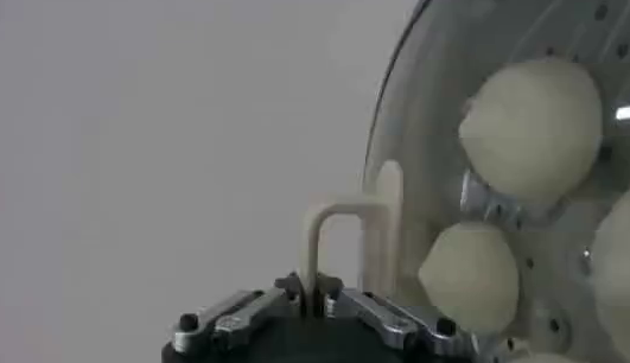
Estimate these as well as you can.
(1) Estimate the camera's range to point column 88, row 151. [millimetres] Return JSON.
Solution: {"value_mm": 460}
(2) how far is it point column 146, row 23 to point column 173, row 260
[millimetres] Return JSON.
Solution: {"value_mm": 293}
(3) Please determine how far apart point column 88, row 151 and point column 152, row 144 are. [millimetres] Return JSON.
Solution: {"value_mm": 78}
(4) Can you tell how far point column 265, row 119 is from the camera? [millimetres] Return JSON.
Solution: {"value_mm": 486}
(5) Where along the depth axis is point column 150, row 58, counting from the camera? [millimetres] Return JSON.
Solution: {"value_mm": 465}
(6) Estimate the distance from the camera to point column 173, row 260. [millimetres] Return JSON.
Solution: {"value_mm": 481}
(7) What's the spatial distance between point column 150, row 58 and point column 265, row 119? [millimetres] Return JSON.
Solution: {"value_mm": 157}
